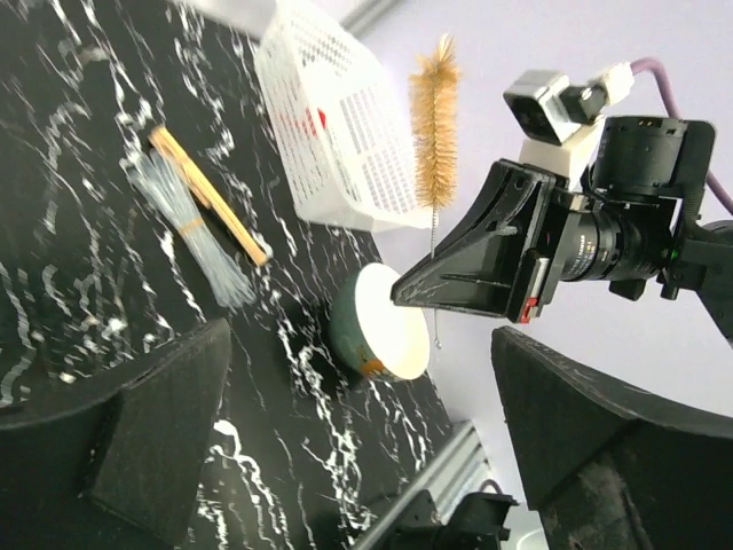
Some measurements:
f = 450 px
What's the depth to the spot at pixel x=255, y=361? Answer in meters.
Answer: 0.467
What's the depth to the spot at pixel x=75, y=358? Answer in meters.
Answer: 0.334
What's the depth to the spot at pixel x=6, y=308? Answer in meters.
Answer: 0.311
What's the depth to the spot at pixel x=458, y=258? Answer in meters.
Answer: 0.292
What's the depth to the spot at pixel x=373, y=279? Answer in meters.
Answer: 0.567
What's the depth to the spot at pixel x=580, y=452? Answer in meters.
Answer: 0.090
